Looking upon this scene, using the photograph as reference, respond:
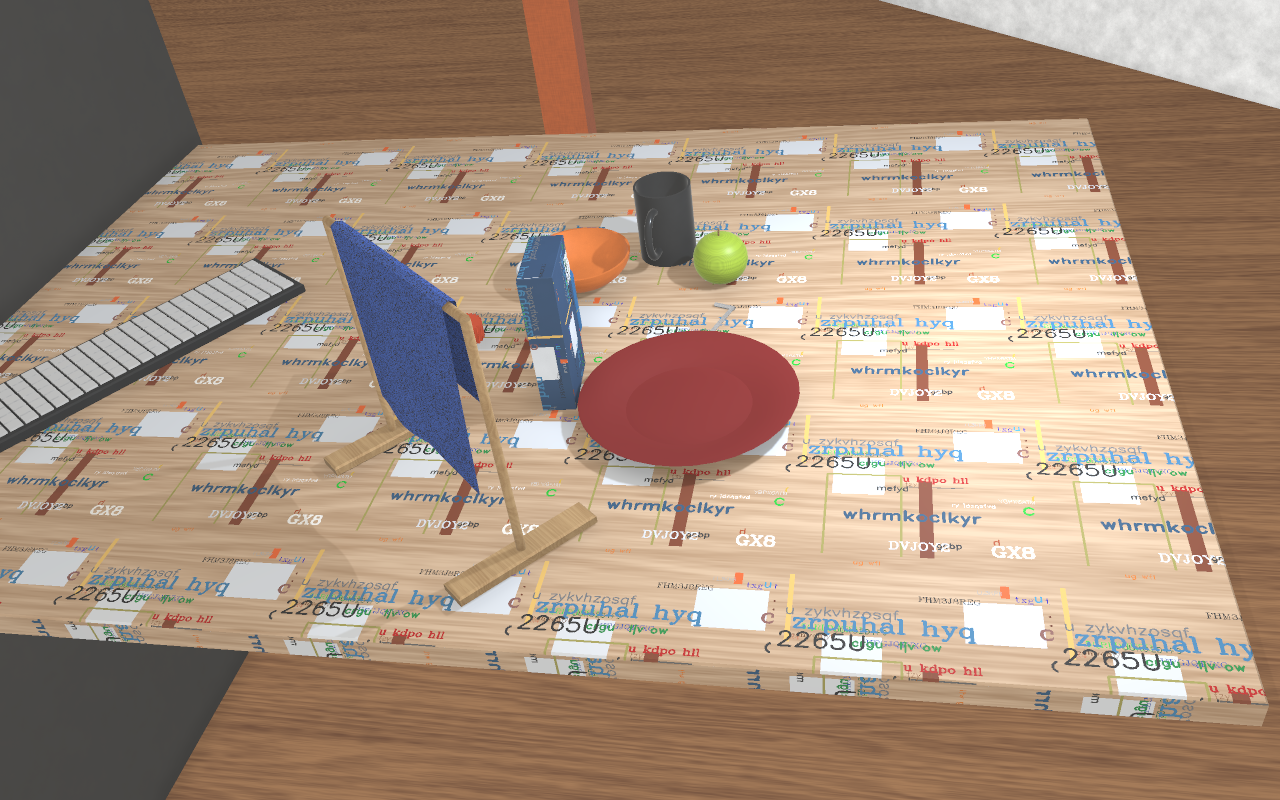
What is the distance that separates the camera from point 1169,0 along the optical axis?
3.705 meters

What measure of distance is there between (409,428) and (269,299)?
490mm

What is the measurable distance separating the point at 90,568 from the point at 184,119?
1.090 metres

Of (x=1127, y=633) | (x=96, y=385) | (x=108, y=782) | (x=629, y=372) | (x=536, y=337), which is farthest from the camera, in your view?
(x=108, y=782)

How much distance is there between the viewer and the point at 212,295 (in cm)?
154.2

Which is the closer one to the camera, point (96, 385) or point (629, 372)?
point (629, 372)

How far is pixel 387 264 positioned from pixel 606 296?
488 mm

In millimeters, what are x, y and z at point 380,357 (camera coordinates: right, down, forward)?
(-261, -43, 1132)

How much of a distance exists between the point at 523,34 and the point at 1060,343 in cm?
408.1

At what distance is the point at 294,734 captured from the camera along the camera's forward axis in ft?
6.719

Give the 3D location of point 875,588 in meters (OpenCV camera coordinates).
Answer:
(0.212, 0.170, 1.012)

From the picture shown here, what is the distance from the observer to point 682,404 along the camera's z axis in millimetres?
1252

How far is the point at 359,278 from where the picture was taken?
42.35 inches

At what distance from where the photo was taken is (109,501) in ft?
4.055

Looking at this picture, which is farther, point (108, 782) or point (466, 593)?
point (108, 782)

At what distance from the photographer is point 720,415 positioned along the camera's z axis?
4.031 feet

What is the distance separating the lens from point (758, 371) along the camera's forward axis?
50.14 inches
